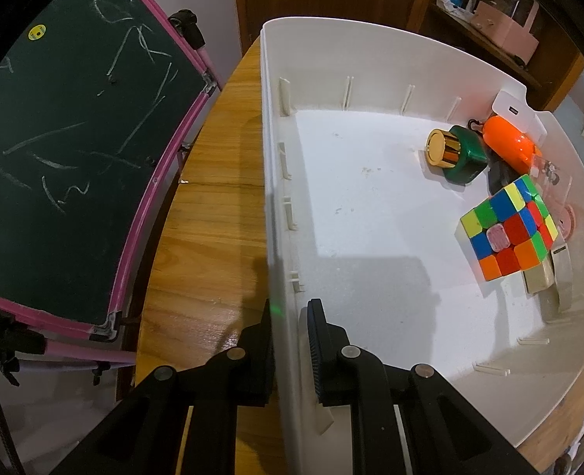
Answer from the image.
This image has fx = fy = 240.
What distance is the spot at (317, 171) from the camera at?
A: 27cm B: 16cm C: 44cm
B
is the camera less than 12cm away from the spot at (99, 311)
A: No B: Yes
A
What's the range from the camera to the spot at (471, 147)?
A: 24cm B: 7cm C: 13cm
C
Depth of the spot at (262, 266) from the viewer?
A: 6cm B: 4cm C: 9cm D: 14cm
D
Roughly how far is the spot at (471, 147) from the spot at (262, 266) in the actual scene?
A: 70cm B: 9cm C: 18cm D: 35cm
C
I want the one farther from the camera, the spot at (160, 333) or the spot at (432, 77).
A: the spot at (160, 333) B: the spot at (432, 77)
B
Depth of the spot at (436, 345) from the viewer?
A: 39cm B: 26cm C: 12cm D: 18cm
C
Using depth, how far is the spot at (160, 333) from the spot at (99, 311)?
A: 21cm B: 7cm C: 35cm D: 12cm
A
